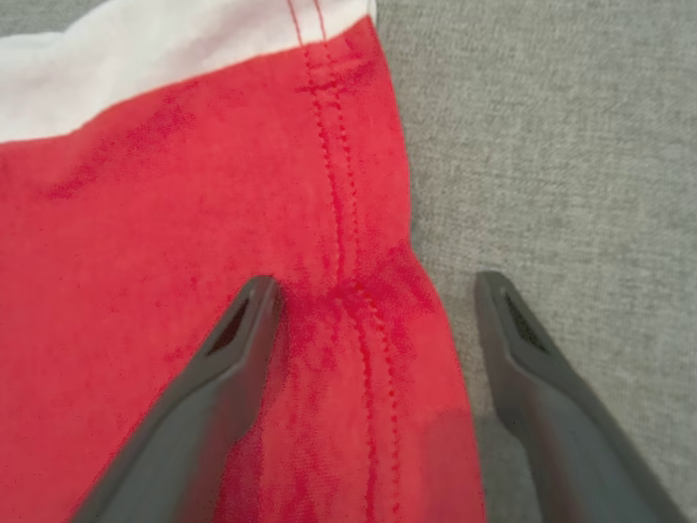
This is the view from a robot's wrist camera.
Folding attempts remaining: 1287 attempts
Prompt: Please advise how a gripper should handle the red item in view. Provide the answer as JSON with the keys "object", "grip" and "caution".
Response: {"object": "red item", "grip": "pinch a raised fold gently near the stitched edge", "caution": "lift slowly and avoid pulling hard on the stitching"}

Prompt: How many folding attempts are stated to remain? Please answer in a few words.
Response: 1287 attempts

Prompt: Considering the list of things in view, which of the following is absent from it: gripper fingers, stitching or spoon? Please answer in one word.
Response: Spoon

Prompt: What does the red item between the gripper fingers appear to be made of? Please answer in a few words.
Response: Soft fabric

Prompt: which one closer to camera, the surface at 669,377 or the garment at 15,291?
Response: The surface at 669,377

